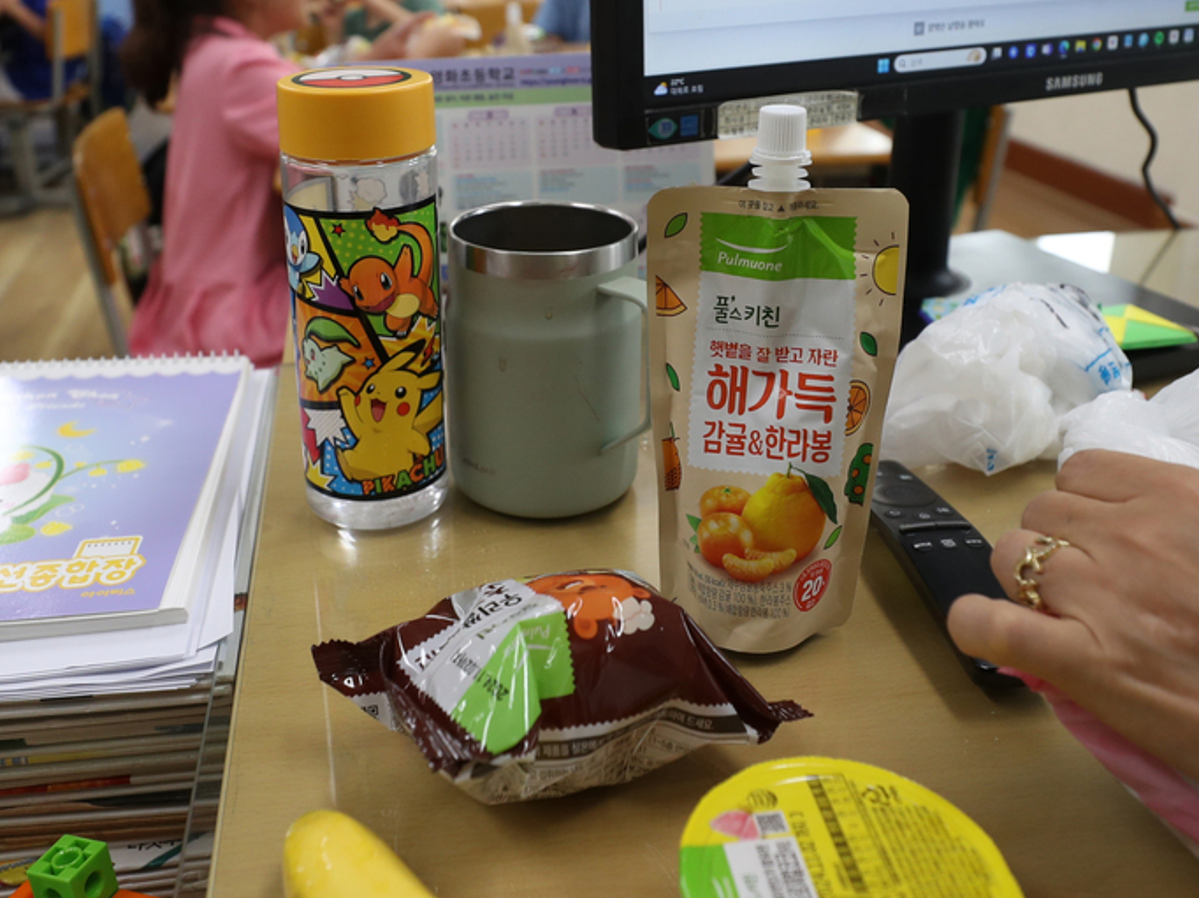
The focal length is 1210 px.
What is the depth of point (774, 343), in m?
0.49
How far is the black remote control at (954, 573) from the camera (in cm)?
56.5
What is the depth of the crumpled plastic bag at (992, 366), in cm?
66.0
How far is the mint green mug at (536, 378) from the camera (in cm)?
59.1
